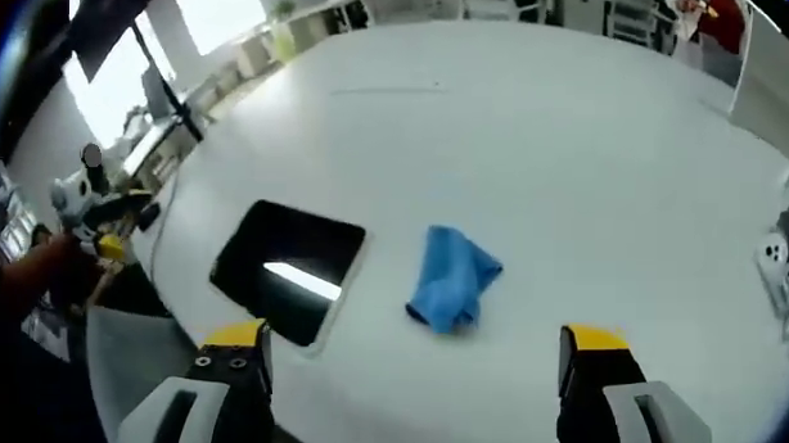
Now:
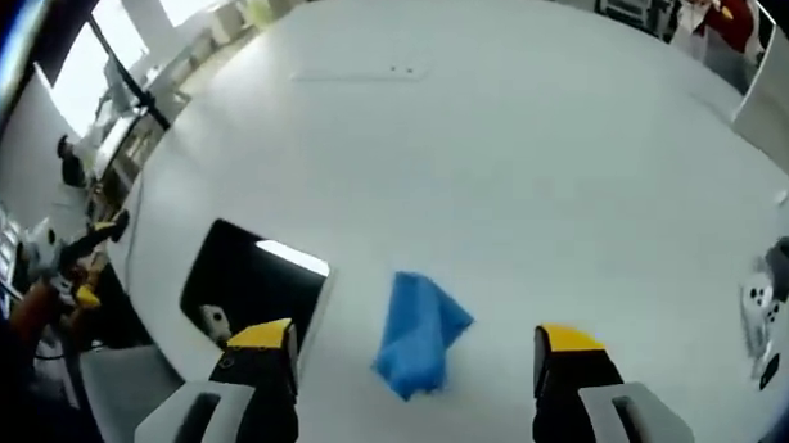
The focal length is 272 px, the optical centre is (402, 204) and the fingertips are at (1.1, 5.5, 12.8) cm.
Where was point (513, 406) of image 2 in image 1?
[541, 346]
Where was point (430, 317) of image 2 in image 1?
[462, 263]
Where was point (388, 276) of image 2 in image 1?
[422, 234]
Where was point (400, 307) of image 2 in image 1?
[434, 254]
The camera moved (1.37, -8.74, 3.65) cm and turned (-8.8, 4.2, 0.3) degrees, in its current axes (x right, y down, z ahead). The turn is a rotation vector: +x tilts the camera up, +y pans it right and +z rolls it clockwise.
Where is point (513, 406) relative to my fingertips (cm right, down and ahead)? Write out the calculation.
Match in image 1: (541, 346)
Lens distortion: too large to triangulate
Depth by eye ~ 18.8 cm
Right of the camera ~ 10.5 cm
Down from the camera ~ 19.1 cm
Offset = (right, down, depth) - fingertips = (10.5, 19.1, 18.8) - (1.1, 5.5, 12.8) = (9.4, 13.6, 6.0) cm
Would the fingertips close on that exact spot? no
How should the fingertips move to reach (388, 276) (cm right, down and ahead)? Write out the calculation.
Match in image 1: (422, 234)
Lens distortion: small
With the camera's turn undone = (422, 234) rotated by (8.8, -4.2, -0.3) degrees = (402, 192)
Parallax in y = 192 - 276 = -84 px
Pixels from centre = 192 - 204 = -12 px
Depth = (focal length * move down - pixels from centre * move ahead) / parallax = (272 * (-8.74) - (-12) * 3.65) / (-84) = (-2377.28 - (-43.8)) / (-84) = -2333.48 / (-84) = 27.8 cm
Right of the camera ~ -1.4 cm
Down from the camera ~ 7.6 cm
Offset = (right, down, depth) - fingertips = (-1.4, 7.6, 27.8) - (1.1, 5.5, 12.8) = (-2.5, 2.1, 15.0) cm
Would the fingertips close on that exact spot? no
